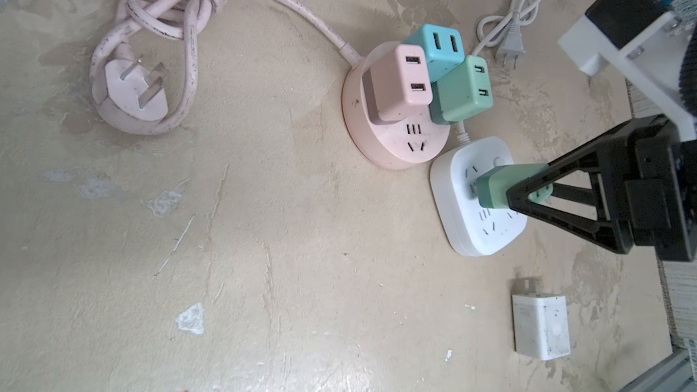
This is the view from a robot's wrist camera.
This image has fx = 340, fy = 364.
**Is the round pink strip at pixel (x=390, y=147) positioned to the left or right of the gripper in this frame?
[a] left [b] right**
b

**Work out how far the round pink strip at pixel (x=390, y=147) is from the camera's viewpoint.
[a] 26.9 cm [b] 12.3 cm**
a

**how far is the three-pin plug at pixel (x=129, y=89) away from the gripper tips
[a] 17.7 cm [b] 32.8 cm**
a

